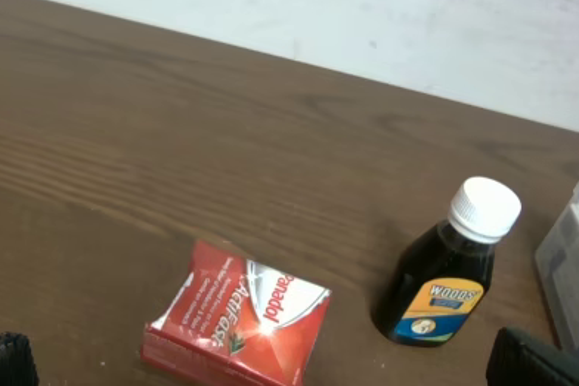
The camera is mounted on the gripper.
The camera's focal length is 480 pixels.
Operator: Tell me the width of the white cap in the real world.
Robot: roughly 1.2 inches
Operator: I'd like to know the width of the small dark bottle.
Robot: roughly 1.8 inches
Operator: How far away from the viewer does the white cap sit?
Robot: roughly 9.2 inches
